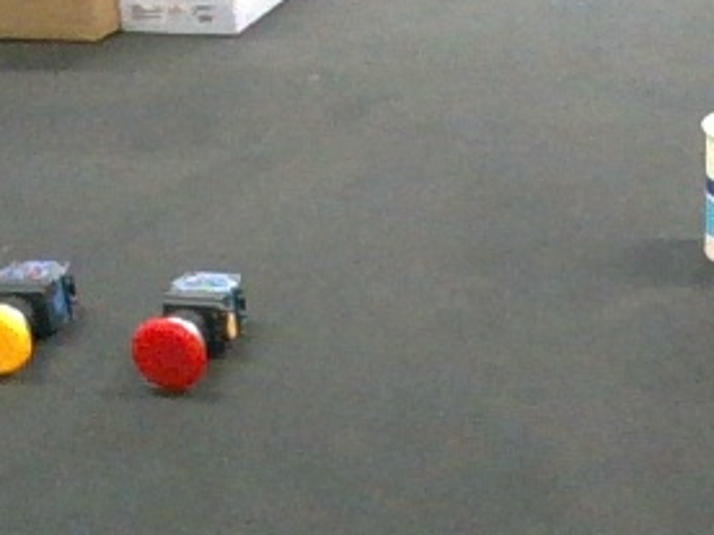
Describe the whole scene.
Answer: Two push buttons, one yellow and one red, with dark bodies lie on their sides on a dark grey surface at the left. Part of a white cup with blue markings shows at the right edge. At the top left are the lower parts of a brown box and a white box.
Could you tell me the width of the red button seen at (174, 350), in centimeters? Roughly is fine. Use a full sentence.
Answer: Width-wise, the red button seen at (174, 350) comes in at 4cm.
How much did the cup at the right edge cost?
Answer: Can't tell from the photo.
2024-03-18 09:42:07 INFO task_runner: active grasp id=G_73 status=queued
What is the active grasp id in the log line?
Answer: G_73
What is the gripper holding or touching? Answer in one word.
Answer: Nothing
